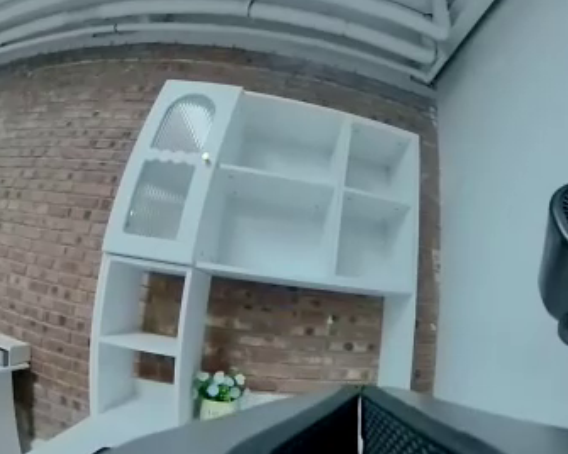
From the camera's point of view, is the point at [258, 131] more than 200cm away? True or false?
False
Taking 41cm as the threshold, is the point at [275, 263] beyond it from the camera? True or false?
True
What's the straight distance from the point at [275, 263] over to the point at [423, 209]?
Approximately 79.9cm
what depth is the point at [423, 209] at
Approximately 118.6cm
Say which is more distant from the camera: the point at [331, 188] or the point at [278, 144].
The point at [278, 144]
